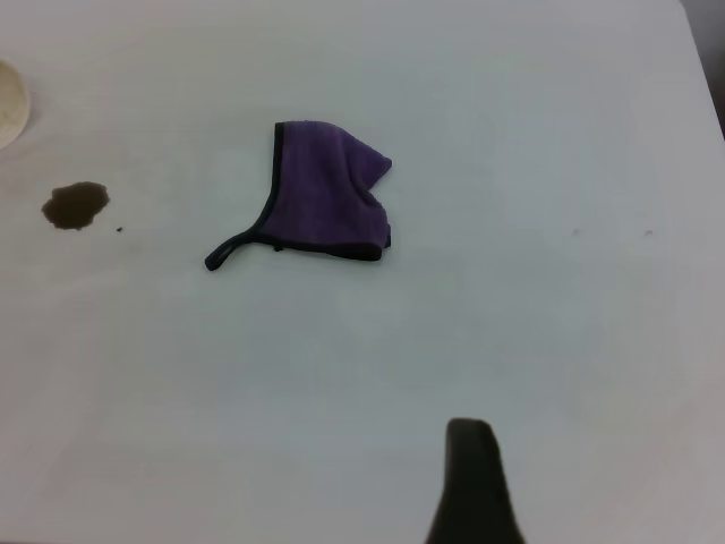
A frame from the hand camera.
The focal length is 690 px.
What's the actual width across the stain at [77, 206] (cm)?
about 5.3 cm

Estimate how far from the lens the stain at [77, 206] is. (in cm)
about 58.4 cm

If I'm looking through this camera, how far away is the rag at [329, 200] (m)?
about 0.579 m

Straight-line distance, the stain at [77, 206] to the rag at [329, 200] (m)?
about 0.211 m

